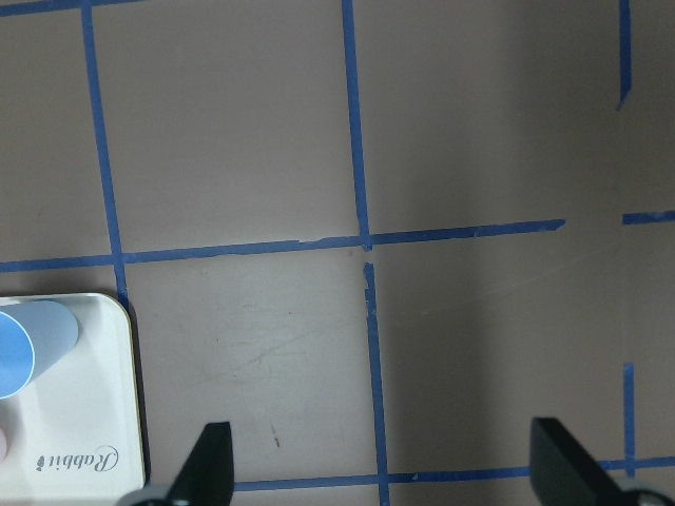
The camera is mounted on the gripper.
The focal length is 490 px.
Query: Please report the distance between the lens and point (345, 123).
Result: Around 0.451 meters
Query: Find the distance between point (77, 308) and the camera.
Result: Around 0.476 meters
Query: What's the camera's distance to point (509, 296)?
Result: Around 0.463 meters
